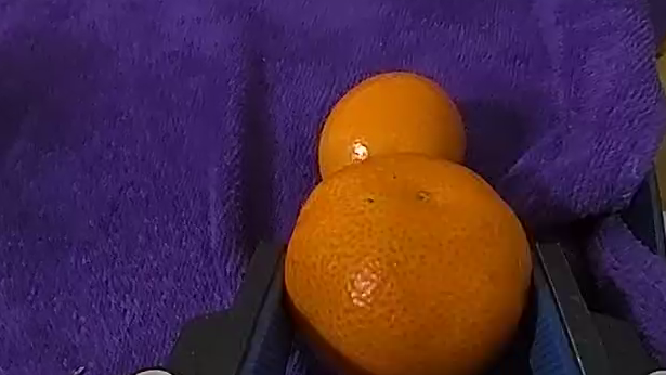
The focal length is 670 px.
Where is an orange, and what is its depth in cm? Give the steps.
Location: (405, 270)
Endpoints: (289, 243), (525, 302)
Apparent span = sqrt((525 - 289)^2 + (302 - 243)^2) = 243 px
Real span ≈ 4.0 cm
Distance from the camera = focal length * real span / apparent span = 670 * 4.0 / 243 = 11.0 cm
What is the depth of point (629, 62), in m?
0.14
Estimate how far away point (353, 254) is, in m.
0.10
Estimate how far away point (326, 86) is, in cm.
18.6
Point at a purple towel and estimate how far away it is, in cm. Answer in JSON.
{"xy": [111, 69], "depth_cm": 20.0}
